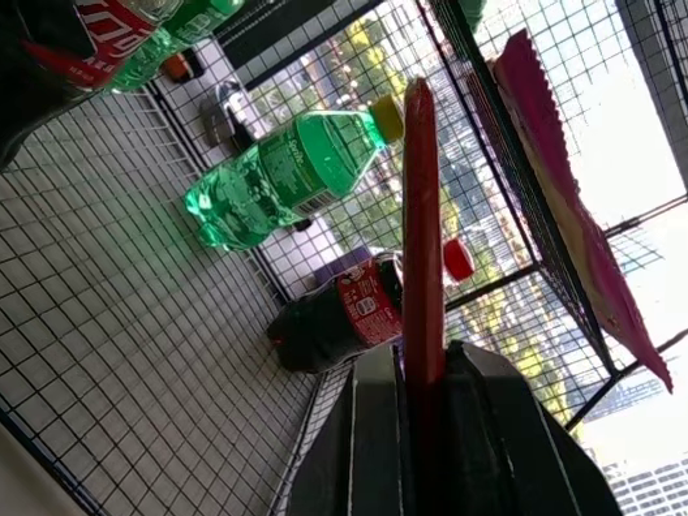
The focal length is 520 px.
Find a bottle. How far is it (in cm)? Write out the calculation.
Pixel: (301, 168)
Opposite edges: (276, 131), (320, 208)
Apparent size = √((320 − 276)² + (208 − 131)²) = 89 px
Real size ≈ 5.8 cm
Distance = focal length × real size / apparent size = 520 × 5.8 / 89 = 33.9 cm
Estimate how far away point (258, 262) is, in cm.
44.2
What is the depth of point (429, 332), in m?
0.08
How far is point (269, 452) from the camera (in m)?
0.33
